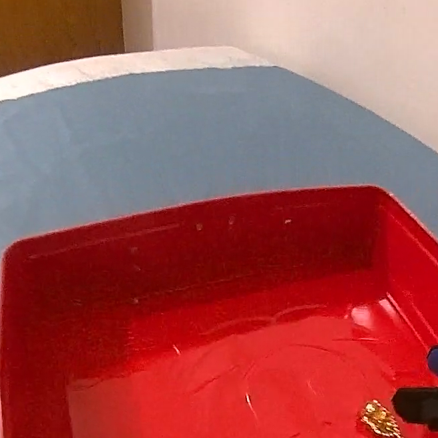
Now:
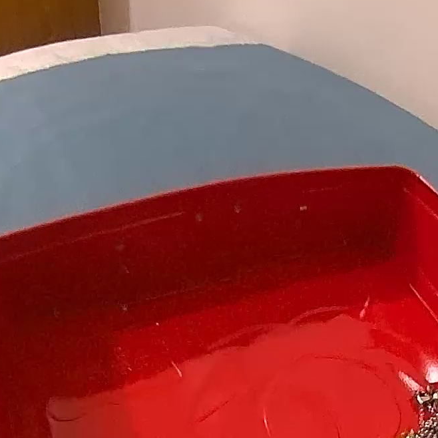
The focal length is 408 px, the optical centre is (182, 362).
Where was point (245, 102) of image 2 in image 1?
[254, 124]
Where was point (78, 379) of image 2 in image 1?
[94, 358]
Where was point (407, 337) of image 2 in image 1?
[377, 332]
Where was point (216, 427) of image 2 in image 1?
[207, 399]
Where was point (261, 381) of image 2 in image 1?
[247, 364]
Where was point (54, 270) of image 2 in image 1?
[79, 266]
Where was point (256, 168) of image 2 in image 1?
[258, 186]
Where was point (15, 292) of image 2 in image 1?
[46, 283]
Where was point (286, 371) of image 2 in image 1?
[269, 357]
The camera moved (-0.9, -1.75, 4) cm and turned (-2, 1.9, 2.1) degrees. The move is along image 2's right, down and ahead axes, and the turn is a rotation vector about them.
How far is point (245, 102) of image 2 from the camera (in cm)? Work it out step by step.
Match in image 1: (254, 124)
Lens distortion: too large to triangulate
Depth ≈ 41.1 cm
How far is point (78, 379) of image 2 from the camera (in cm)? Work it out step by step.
Match in image 1: (94, 358)
Lens distortion: small
With the camera's turn undone = (94, 358) rotated by (2, -1.9, -2.1) degrees = (79, 347)
Parallax in y = 347 − 379 = -32 px
Pixels from centre = 347 − 362 = -15 px
Depth = (focal length × move down − pixels from centre × move ahead) / parallax = (408 × (-1.75) − (-15) × 4) / (-32) = (-714 − (-60)) / (-32) = -654 / (-32) = 20.4 cm
